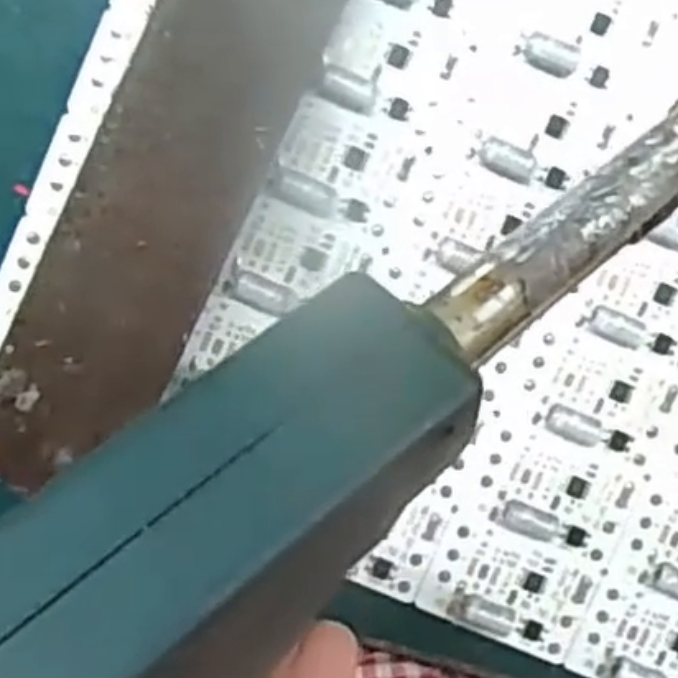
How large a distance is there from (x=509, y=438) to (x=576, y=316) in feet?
0.109

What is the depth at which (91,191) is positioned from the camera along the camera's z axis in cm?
21.5

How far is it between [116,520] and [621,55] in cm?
16.6

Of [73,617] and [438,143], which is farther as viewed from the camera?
[438,143]

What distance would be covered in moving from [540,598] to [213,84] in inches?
5.62

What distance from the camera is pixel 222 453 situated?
12.7 centimetres

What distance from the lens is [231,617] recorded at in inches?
4.87

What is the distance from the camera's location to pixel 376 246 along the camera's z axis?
0.780 ft

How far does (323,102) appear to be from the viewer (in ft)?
0.765

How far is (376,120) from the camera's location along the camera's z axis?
0.234 m

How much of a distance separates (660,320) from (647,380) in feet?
0.049

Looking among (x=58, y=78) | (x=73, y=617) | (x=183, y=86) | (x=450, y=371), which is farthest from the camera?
(x=58, y=78)

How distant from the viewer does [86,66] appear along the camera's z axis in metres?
0.234

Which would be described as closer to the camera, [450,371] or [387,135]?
[450,371]

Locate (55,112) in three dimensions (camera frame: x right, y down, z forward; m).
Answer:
(-0.064, -0.052, 0.235)

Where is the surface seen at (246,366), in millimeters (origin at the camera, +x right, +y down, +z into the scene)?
(-12, 3, 136)

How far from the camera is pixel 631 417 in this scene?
0.792 ft

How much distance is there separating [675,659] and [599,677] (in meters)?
0.019

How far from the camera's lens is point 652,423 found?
0.791 ft

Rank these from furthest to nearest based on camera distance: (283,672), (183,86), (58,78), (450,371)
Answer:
(58,78) > (183,86) > (283,672) > (450,371)

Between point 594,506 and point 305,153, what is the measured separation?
4.28 inches

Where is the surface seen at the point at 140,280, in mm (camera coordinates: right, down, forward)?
(-42, -13, 223)

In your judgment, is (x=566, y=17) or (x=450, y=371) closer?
(x=450, y=371)
